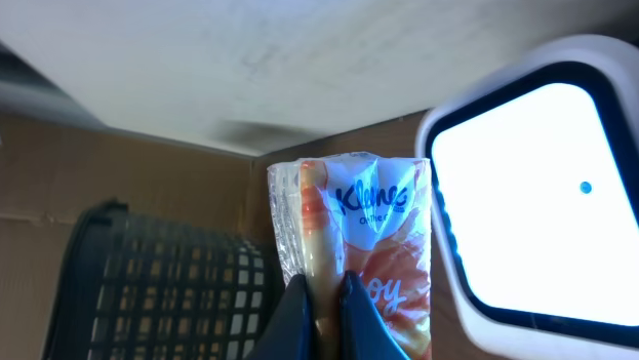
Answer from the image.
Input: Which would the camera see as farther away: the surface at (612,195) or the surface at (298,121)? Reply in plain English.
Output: It would be the surface at (298,121).
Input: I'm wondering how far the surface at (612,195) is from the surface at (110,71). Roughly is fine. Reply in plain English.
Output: approx 421 millimeters
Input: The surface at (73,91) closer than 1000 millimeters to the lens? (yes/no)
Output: yes
